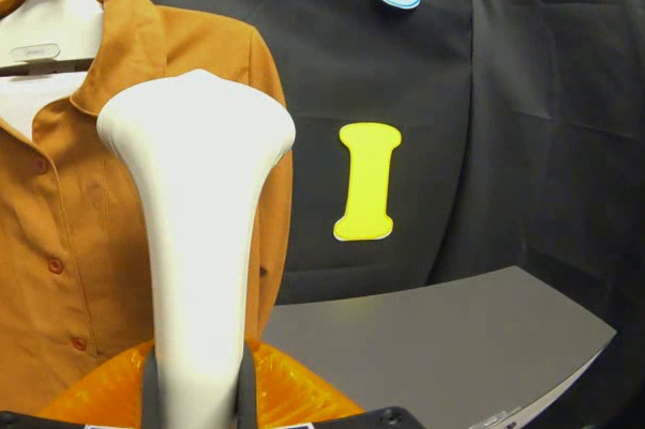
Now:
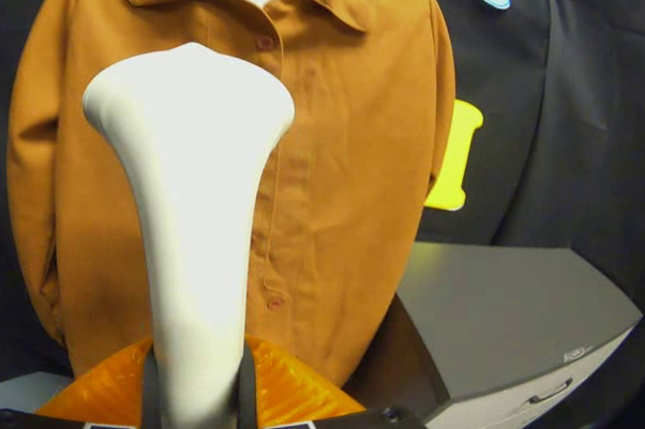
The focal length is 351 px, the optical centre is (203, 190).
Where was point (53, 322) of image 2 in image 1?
out of view
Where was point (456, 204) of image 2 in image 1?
[384, 232]
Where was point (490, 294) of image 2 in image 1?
[382, 367]
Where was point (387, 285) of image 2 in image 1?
hidden
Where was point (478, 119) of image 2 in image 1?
[395, 137]
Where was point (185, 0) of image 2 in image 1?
out of view
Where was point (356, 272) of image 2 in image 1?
hidden
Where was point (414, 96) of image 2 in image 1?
hidden
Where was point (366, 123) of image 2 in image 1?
hidden
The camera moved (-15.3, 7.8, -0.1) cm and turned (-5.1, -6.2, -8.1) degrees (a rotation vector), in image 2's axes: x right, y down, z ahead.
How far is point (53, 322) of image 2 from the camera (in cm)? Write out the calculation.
Same point in image 1: out of view, so can't triangulate
Depth ≈ 40.2 cm
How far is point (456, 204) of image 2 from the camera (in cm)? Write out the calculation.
Same point in image 1: (384, 232)
Lens distortion: too large to triangulate
Depth ≈ 78.9 cm
